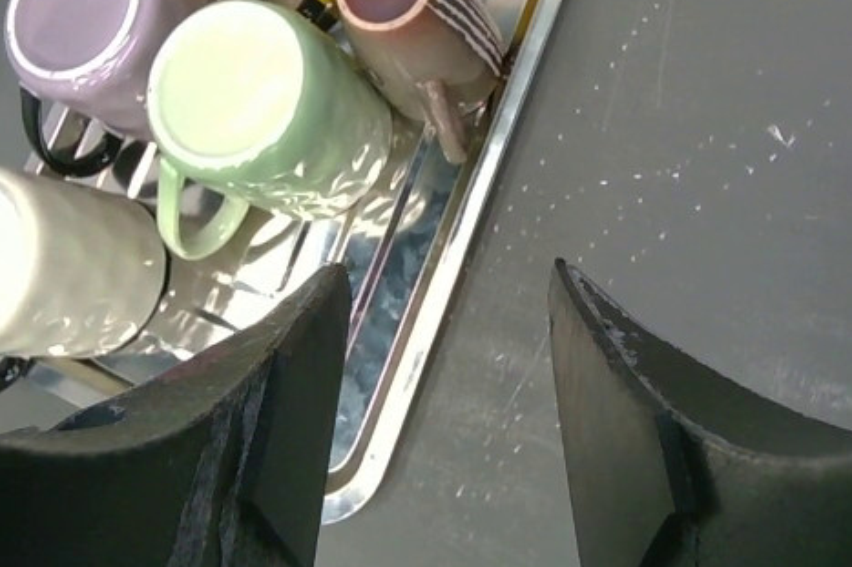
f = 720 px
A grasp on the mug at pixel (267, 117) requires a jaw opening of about 91mm.
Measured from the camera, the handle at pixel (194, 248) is 352mm away.
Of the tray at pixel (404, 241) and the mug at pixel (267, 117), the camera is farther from the tray.
